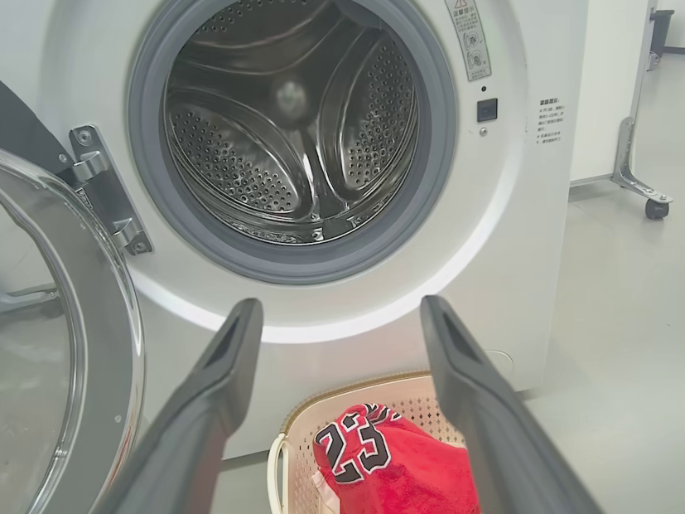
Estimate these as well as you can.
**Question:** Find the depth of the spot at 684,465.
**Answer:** 50.5 centimetres

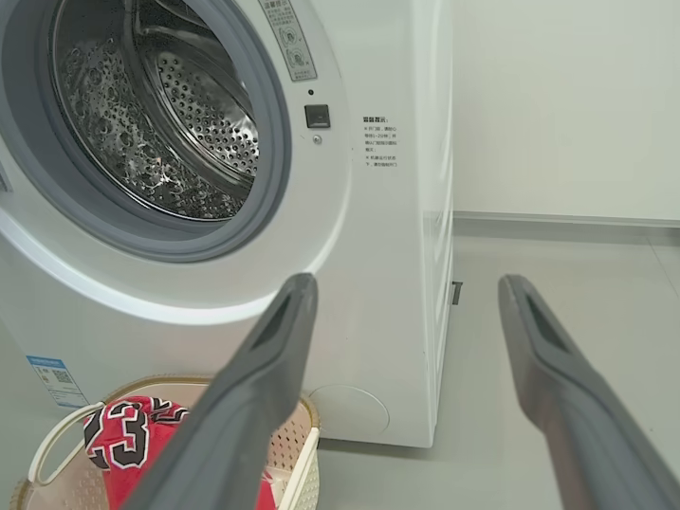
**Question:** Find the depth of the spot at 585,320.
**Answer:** 78.3 centimetres

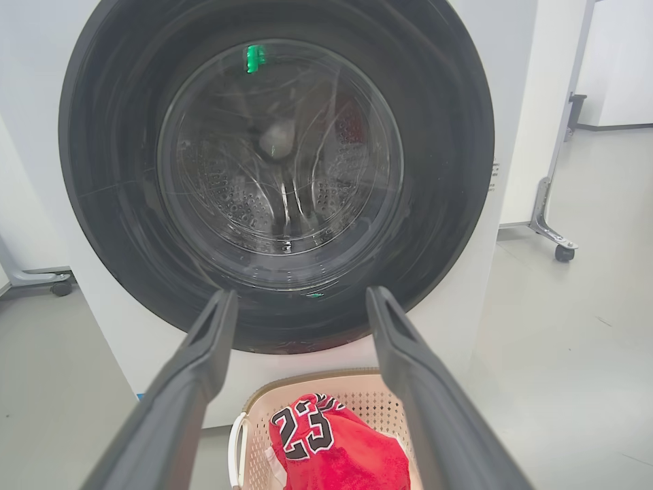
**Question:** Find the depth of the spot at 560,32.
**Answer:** 88.7 centimetres

